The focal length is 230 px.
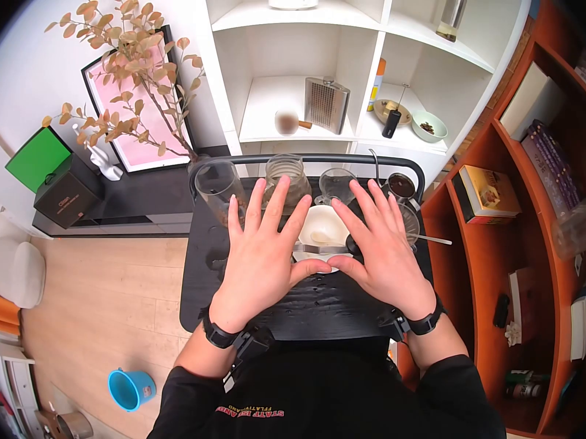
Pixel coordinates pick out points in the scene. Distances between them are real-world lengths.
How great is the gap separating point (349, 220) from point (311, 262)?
0.066 metres

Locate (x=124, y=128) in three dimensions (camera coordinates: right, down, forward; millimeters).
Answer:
(-578, -322, 567)

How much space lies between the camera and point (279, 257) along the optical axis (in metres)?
0.251

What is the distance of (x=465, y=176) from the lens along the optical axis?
584mm

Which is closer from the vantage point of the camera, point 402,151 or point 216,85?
point 216,85

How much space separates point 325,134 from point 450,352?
62.2 cm

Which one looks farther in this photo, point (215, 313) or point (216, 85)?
point (216, 85)

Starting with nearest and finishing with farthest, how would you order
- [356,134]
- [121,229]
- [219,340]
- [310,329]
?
[219,340], [310,329], [356,134], [121,229]

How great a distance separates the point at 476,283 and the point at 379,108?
25.59 inches

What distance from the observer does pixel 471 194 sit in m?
0.563

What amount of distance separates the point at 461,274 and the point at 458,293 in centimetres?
9.6

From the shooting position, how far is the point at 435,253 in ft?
2.583

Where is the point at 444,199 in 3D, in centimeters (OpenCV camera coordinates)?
(58.0, -8.2, 72.1)

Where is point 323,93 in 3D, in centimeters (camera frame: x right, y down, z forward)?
(8.0, -33.5, 52.4)

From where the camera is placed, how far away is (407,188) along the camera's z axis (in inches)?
18.75

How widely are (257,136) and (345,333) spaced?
0.584 meters

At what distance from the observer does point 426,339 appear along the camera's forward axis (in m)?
0.260

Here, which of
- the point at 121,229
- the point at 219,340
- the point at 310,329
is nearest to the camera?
the point at 219,340

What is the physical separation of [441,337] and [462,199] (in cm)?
58.1

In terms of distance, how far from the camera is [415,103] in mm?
756

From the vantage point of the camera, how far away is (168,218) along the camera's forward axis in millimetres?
1107

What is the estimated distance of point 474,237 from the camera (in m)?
0.603

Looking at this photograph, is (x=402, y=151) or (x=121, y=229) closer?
(x=402, y=151)
